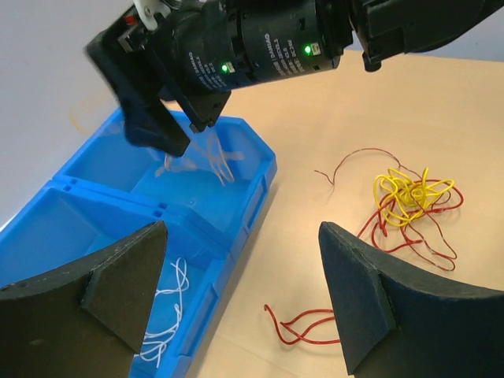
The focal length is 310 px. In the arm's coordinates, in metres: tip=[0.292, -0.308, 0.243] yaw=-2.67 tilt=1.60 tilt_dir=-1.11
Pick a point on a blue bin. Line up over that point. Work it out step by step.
Blue bin: pixel (118, 169)
Where the gripper would land: (291, 348)
Gap right in the picture ≈ -0.231 m
Gap up in the picture ≈ 0.240 m
Picture right, in the arm's axes = (cos(yaw), sin(yaw)) = (cos(-2.67), sin(-2.67)) = (-0.891, -0.454)
Picture up, in the arm's axes = (-sin(yaw), cos(yaw)) = (0.454, -0.891)
Move = gap right × picture right + gap up × picture up = -0.231 × (-0.891, -0.454) + 0.240 × (0.454, -0.891) = (0.315, -0.109) m
Target = tip + move = (0.292, -0.308) + (0.315, -0.109) = (0.607, -0.417) m
Length of the move = √(0.315² + (-0.109)²) = 0.333 m
Lined up to begin with (within 0.02 m)? 0.333 ≥ 0.02, so no
